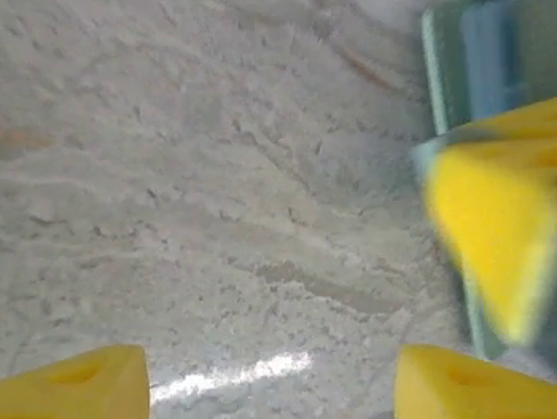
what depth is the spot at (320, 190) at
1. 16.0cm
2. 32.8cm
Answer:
1
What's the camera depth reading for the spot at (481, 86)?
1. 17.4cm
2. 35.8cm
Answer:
1
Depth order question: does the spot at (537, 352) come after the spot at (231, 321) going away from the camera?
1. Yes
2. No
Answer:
2
